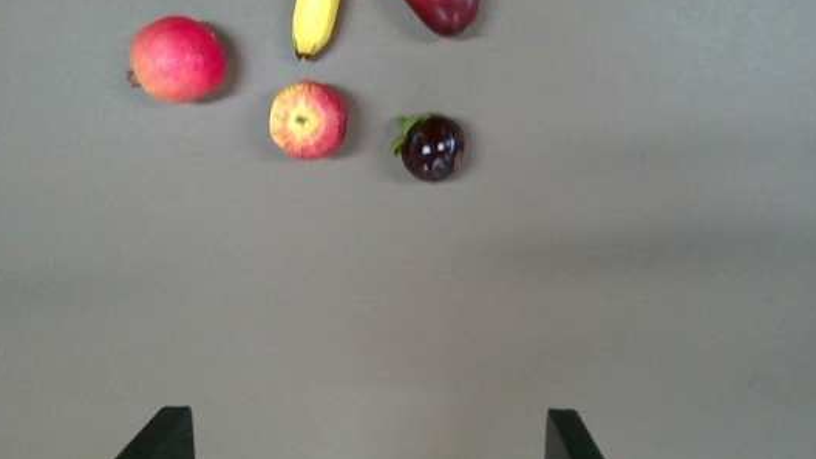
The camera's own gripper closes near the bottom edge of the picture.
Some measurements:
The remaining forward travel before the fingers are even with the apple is thirty-six centimetres.
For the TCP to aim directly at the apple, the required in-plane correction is eight centimetres left and eleven centimetres up.
